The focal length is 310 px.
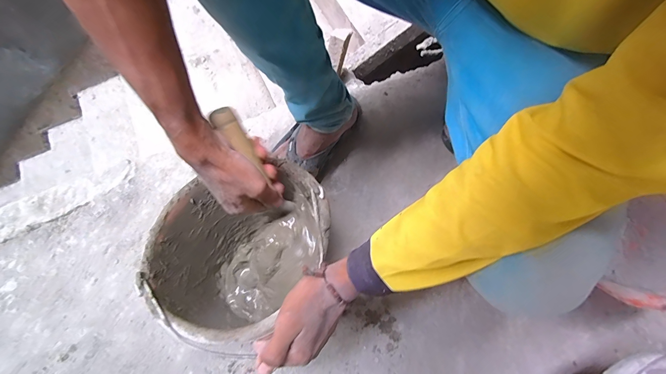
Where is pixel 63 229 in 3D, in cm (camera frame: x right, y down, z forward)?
(-47.5, 7.5, 55.0)

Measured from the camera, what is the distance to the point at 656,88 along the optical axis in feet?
0.537

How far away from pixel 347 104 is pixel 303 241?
0.244 metres

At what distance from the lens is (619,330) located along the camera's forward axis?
0.485m

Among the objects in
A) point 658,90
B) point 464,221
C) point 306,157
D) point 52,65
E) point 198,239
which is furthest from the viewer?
point 52,65

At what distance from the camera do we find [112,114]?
56.18 inches

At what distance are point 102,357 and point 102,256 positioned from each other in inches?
6.31

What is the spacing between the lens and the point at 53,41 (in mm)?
1262

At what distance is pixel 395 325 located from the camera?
1.628 ft

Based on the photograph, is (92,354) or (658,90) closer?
(658,90)

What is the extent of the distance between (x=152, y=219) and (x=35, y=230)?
0.192 m

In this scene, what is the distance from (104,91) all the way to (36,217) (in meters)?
1.176

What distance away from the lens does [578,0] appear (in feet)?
0.750

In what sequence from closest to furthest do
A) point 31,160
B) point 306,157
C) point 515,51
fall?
point 515,51 → point 306,157 → point 31,160

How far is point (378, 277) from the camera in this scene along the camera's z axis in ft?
0.931

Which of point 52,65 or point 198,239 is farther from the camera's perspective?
point 52,65

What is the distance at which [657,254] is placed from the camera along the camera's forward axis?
45.8 cm

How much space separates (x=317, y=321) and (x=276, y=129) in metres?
0.428

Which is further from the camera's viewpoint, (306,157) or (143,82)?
(306,157)

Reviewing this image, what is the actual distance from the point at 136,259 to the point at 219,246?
165 millimetres

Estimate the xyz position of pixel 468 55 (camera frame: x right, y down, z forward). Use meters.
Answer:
(0.132, -0.128, 0.303)

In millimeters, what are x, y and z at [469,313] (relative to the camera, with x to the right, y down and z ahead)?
(221, 205, 504)

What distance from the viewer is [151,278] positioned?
37.1 cm
